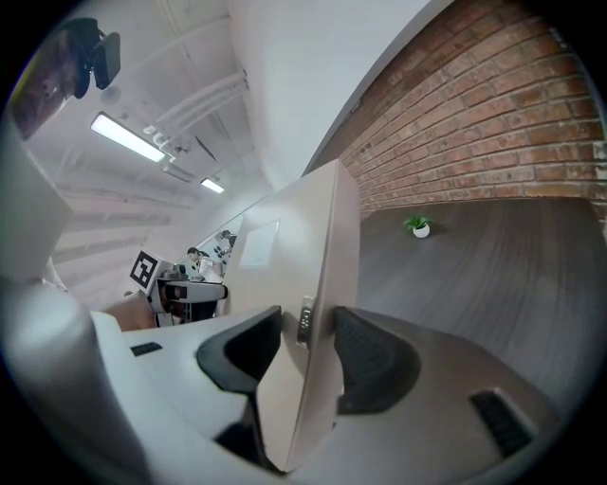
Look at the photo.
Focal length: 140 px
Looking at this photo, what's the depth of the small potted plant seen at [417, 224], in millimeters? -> 451 millimeters
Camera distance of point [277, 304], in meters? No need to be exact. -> 0.11 meters
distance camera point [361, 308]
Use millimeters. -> 385 millimeters
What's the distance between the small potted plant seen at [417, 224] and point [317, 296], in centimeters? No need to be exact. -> 54 centimeters
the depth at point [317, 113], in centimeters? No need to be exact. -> 76 centimeters
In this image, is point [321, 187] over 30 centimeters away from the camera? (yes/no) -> No
